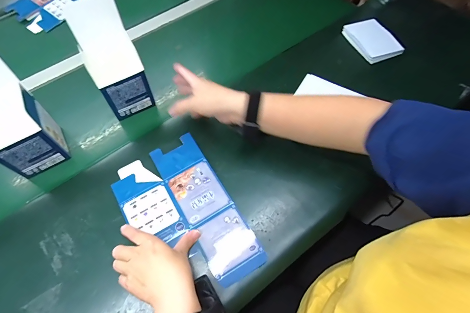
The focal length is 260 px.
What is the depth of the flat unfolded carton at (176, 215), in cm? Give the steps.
Opposite edges: (151, 152), (234, 282)
Actual span ~ 24.2 cm
Span in the image = sqrt((234 - 151)**2 + (282 - 152)**2) = 154 px
Distance from the camera = focal length * actual span / span in the image = 260 * 24.2 / 154 = 40.9 cm
